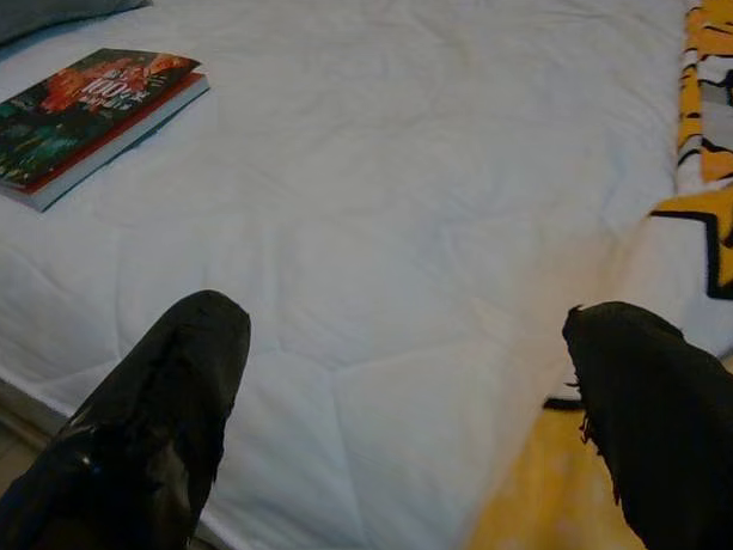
**The book is how far from the camera? Report lengths in centimetres. Number only.**
43.2

**How much further from the lens than the spot at (232, 240) is the spot at (475, 156)? Report lengths in centimetres. Number only.**
5.1

